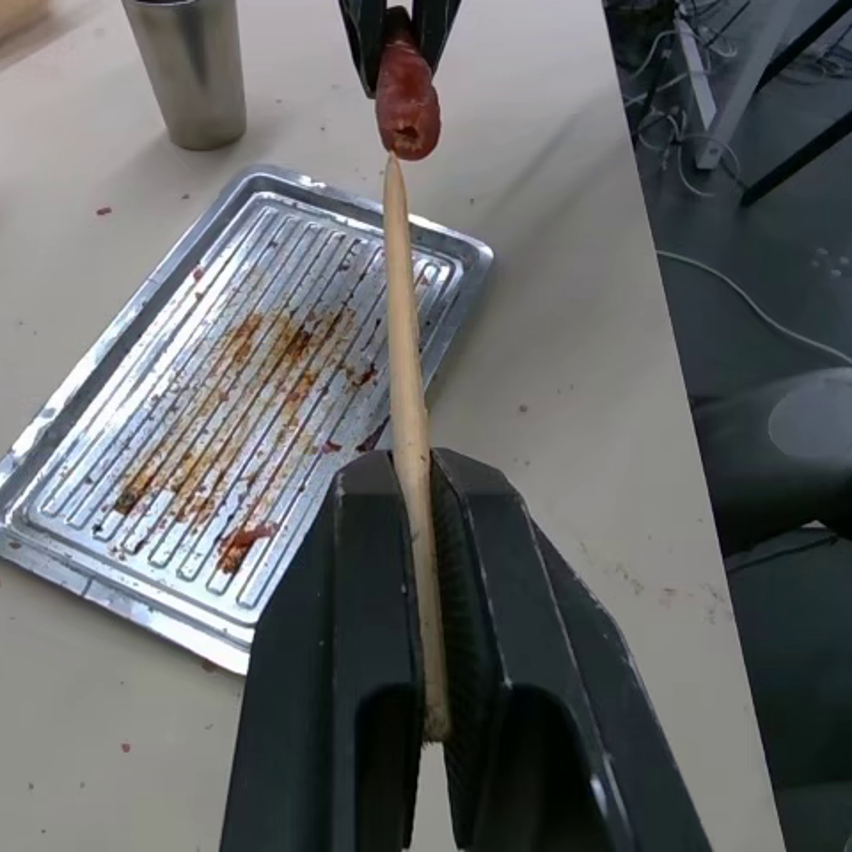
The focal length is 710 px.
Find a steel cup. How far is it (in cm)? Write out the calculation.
Position in the image: (185, 68)
Edges: (150, 77), (242, 67)
Span in pixels = √((242 - 150)² + (77 - 67)²) = 93 px
Actual span ≈ 4.7 cm
Depth = focal length × actual span / span in pixels = 710 × 4.7 / 93 = 35.9 cm
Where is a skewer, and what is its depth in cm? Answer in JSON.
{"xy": [403, 318], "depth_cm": 12.9}
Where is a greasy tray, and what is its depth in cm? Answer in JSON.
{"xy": [149, 481], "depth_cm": 26.0}
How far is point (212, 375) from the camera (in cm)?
28.8
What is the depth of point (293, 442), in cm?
26.6
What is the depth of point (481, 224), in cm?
32.9
